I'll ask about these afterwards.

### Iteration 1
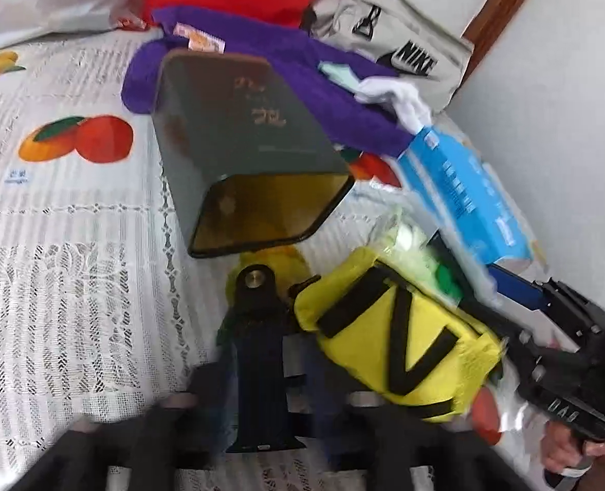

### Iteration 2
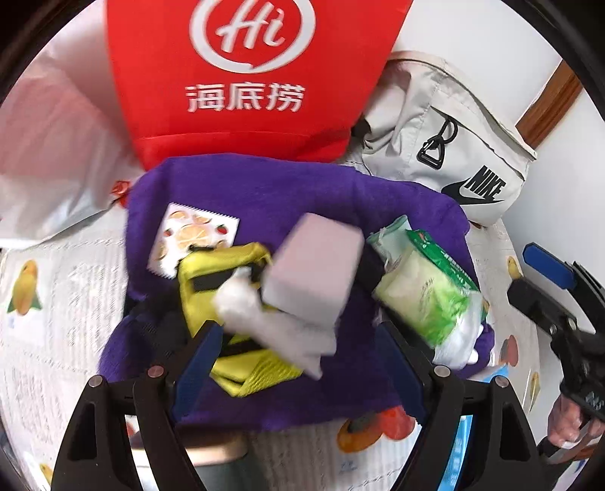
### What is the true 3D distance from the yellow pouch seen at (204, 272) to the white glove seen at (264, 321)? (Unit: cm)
The real-world distance between the yellow pouch seen at (204, 272) and the white glove seen at (264, 321) is approximately 5.1 cm.

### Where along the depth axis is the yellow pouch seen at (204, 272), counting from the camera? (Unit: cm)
The estimated depth of the yellow pouch seen at (204, 272) from the camera is 14.3 cm.

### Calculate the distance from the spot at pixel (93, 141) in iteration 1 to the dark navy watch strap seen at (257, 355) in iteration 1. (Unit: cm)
The direct distance between the spot at pixel (93, 141) in iteration 1 and the dark navy watch strap seen at (257, 355) in iteration 1 works out to 17.4 cm.

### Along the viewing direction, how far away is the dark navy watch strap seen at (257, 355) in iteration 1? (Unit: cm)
Relative to the camera, the dark navy watch strap seen at (257, 355) in iteration 1 sits at a depth of 11.4 cm.

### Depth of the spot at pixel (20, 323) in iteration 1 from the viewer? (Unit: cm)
The range from the camera to the spot at pixel (20, 323) in iteration 1 is 9.6 cm.

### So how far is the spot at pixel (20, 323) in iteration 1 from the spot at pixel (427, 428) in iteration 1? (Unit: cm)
Going straight from the spot at pixel (20, 323) in iteration 1 to the spot at pixel (427, 428) in iteration 1 covers 16.2 cm.

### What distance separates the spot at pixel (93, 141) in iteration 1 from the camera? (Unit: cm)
The image puts the spot at pixel (93, 141) in iteration 1 at a depth of 16.8 cm.

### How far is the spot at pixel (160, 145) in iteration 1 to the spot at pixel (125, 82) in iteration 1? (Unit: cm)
The spot at pixel (160, 145) in iteration 1 and the spot at pixel (125, 82) in iteration 1 sit about 6.9 cm from each other.

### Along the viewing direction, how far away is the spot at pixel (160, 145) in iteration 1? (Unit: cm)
The spot at pixel (160, 145) in iteration 1 is at a depth of 17.8 cm.

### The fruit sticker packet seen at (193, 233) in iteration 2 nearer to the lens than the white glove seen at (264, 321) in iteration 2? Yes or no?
no

